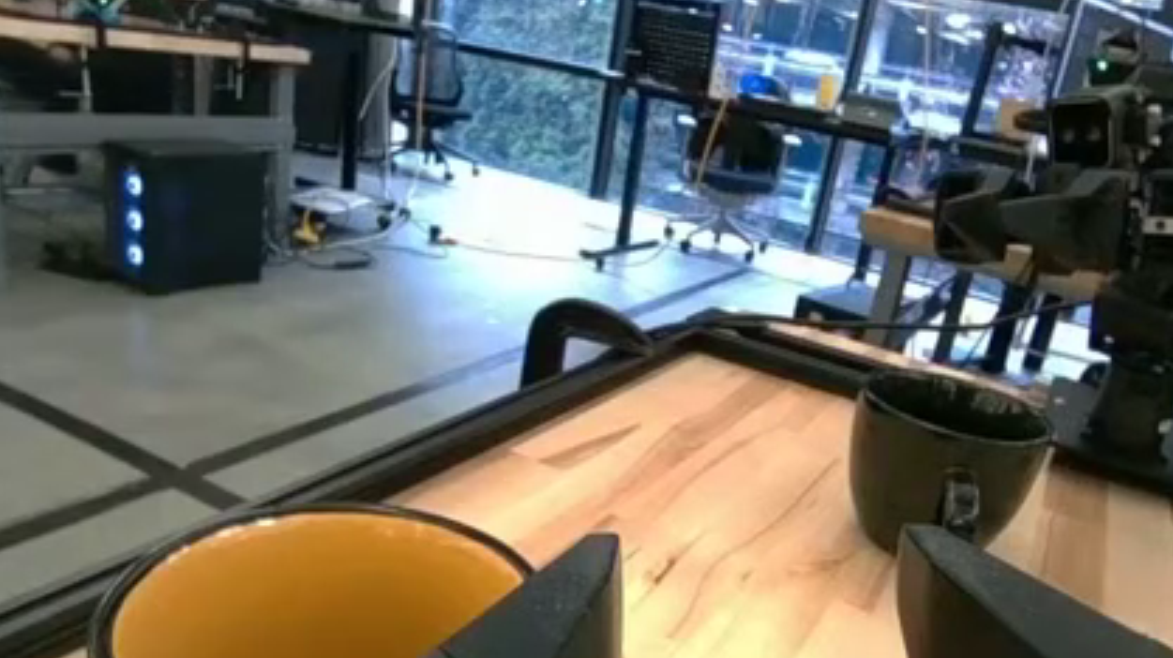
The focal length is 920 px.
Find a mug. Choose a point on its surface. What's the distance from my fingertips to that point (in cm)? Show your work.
Where the fingertips would meet: pixel (757, 571), depth ≈ 11.0 cm
Mug: pixel (949, 440), depth ≈ 49.8 cm
Forward = object depth - fingertip depth = 49.8 - 11.0 = 38.8 cm
Right of the fingertips ≈ 14.1 cm
Down from the fingertips ≈ -0.4 cm
Total distance = √(forward² + right² + down²) = √(38.8² + 14.1² + (-0.4)²) = 41.3 cm
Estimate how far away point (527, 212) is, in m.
5.093
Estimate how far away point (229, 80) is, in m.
3.553
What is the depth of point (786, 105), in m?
3.994
